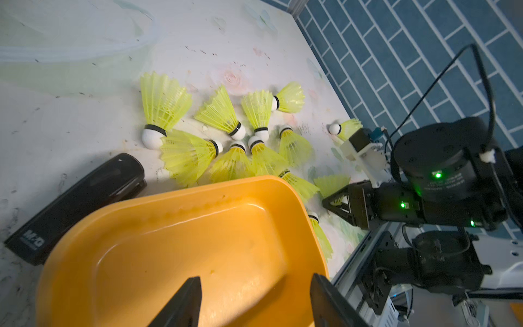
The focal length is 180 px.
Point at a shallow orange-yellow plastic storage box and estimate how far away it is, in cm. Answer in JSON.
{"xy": [231, 233], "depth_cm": 24.8}
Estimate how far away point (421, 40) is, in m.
0.48
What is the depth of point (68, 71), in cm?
21.6
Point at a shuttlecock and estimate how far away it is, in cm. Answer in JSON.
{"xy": [166, 99], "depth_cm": 21.9}
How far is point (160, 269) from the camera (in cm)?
19.2
